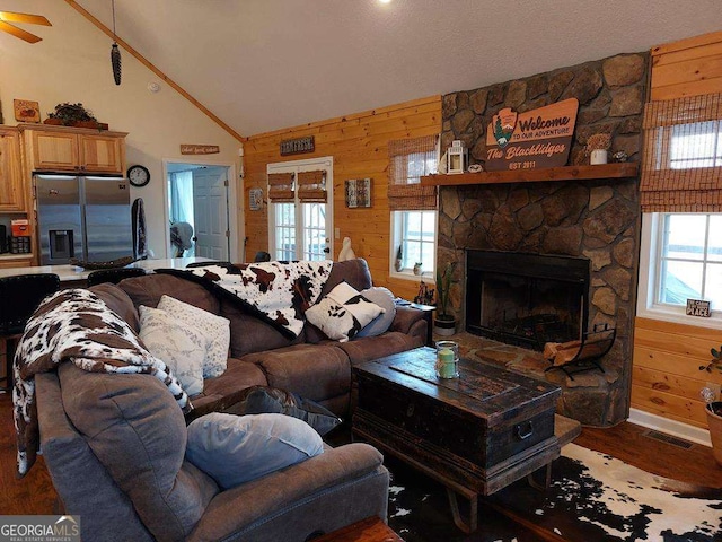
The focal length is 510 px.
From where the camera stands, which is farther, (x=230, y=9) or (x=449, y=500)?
(x=230, y=9)

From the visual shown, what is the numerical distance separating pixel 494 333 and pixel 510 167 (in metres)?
1.39

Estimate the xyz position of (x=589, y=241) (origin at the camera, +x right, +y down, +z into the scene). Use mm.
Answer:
(1585, -207, 3561)

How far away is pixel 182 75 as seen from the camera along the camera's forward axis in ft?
21.0

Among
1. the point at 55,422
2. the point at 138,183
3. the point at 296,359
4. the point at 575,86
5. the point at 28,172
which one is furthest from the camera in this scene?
the point at 138,183

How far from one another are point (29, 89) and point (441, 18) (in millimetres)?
4783

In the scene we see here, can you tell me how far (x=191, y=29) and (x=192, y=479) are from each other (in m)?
5.22

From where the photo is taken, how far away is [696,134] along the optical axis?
3008 mm

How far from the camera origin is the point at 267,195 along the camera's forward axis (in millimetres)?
7012

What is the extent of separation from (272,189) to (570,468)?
203 inches

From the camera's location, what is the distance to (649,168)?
319 cm

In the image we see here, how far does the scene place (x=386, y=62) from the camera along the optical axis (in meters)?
4.46

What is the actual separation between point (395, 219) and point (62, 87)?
4.24m

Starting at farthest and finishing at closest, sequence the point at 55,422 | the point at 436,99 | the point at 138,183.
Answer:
the point at 138,183 > the point at 436,99 > the point at 55,422

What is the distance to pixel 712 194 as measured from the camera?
2945 mm

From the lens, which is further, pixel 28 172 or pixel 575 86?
pixel 28 172

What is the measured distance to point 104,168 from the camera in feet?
19.1

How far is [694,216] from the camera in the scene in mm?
3189

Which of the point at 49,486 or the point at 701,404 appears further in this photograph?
the point at 701,404

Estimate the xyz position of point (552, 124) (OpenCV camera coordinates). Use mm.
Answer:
(1374, -1050, 3688)

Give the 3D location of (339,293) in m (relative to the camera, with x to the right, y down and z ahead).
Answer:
(-0.16, 0.16, 3.68)

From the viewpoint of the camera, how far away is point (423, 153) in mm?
4691

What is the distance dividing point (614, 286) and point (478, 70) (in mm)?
1937
